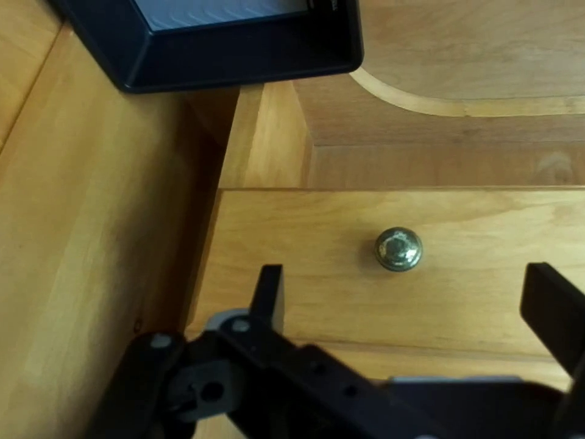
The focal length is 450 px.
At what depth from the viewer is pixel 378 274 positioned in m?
0.212

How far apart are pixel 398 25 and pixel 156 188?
223mm

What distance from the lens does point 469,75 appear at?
356mm

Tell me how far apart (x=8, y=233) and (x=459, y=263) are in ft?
0.758

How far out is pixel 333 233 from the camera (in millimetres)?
227

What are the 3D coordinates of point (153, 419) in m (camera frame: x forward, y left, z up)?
(0.085, 0.026, -0.037)

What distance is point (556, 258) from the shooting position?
19.6 centimetres

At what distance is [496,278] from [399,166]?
22.9cm

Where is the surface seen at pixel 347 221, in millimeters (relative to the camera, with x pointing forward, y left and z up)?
(228, -28, -1)

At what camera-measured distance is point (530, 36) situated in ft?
1.033

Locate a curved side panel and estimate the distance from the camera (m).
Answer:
[52, 274], 0.272 m

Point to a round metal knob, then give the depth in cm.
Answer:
(398,249), 20.3 cm

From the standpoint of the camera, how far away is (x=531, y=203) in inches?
8.20

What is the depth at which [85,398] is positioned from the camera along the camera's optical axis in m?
0.298

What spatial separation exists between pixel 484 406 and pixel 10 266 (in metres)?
0.247

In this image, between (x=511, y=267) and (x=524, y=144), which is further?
(x=524, y=144)

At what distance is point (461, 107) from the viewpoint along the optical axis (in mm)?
379

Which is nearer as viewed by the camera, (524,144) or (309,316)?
(309,316)

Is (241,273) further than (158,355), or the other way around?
(241,273)
